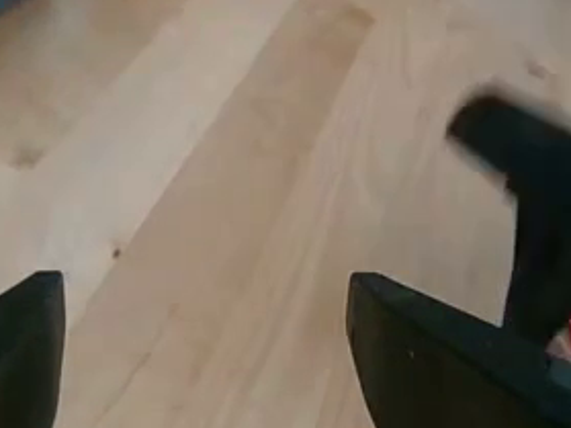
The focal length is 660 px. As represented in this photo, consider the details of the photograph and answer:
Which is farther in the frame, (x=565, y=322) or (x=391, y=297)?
(x=565, y=322)

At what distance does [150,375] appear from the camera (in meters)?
0.227

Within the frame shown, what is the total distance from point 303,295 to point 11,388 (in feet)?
0.692

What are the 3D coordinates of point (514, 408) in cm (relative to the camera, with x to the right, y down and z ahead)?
(2.3, 2.0, 7.3)

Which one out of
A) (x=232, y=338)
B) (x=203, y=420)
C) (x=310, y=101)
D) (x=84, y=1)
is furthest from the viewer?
(x=310, y=101)

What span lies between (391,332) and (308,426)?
163 millimetres

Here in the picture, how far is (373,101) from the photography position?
38.1 centimetres

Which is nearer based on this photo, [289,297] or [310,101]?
[289,297]

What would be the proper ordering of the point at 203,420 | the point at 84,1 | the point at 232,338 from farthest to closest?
the point at 84,1 → the point at 232,338 → the point at 203,420

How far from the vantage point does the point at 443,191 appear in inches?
14.49

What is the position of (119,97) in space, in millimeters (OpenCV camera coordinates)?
(-74, -52, 286)

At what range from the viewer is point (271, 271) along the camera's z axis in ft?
0.915

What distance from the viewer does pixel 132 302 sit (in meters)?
0.237

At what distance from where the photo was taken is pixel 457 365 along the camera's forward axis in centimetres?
8.3

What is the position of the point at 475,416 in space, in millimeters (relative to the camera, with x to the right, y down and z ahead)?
(21, 23, 80)

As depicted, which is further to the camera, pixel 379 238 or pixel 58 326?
pixel 379 238

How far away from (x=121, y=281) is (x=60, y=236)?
0.028 metres

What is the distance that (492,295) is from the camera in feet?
1.121

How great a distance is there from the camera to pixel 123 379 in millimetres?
221

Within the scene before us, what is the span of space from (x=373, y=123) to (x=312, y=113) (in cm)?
4.0

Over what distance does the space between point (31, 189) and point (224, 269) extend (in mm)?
82

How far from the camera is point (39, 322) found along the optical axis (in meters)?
0.084
